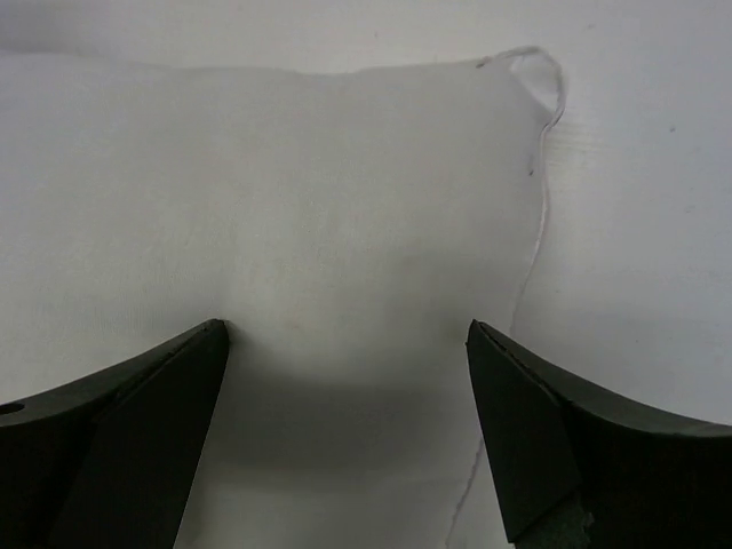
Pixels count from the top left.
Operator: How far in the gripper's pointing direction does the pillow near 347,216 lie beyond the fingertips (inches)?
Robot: Approximately 1.4 inches.
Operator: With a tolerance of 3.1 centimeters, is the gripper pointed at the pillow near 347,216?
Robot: Yes.
